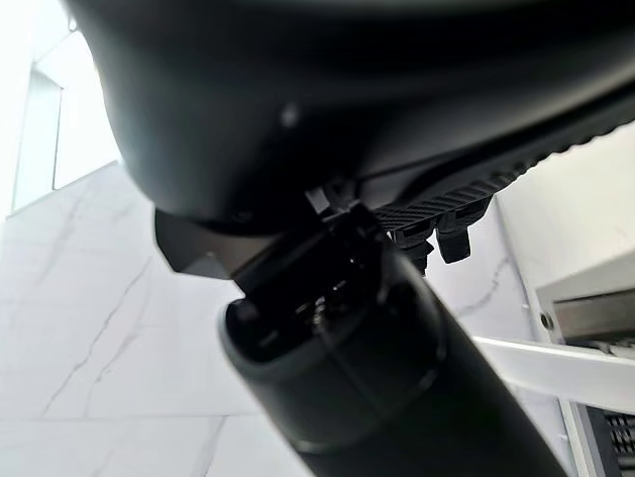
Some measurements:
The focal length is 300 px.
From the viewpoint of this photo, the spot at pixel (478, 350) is 6.2cm away.
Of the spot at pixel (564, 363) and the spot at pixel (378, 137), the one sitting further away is the spot at pixel (564, 363).
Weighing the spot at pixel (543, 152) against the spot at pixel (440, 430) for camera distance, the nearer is the spot at pixel (440, 430).
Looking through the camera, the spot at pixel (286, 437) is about 6.4cm away.
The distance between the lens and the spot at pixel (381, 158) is 6.5cm.
